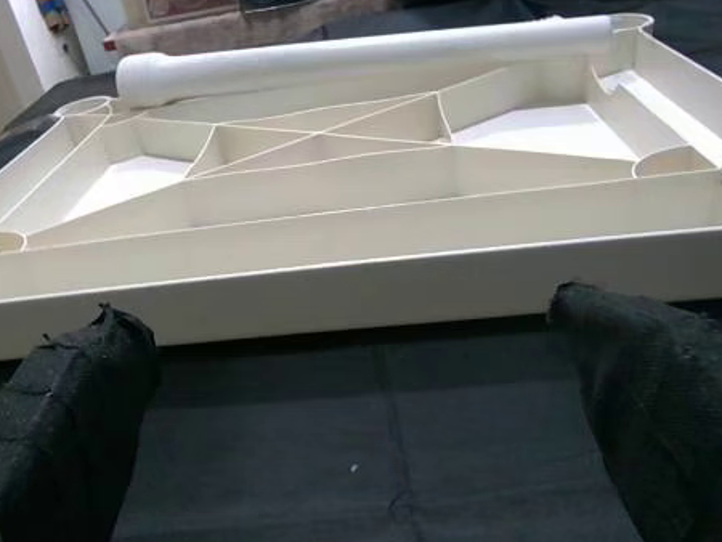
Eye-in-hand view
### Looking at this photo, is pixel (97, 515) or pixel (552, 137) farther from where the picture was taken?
Pixel (552, 137)

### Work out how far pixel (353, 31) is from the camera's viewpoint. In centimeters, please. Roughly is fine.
80 cm

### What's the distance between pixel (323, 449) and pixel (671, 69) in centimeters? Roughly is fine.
36 cm

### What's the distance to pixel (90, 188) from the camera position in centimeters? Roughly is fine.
47 cm

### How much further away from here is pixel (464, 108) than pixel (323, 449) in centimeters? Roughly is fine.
23 cm

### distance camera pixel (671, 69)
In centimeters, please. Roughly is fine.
45 cm

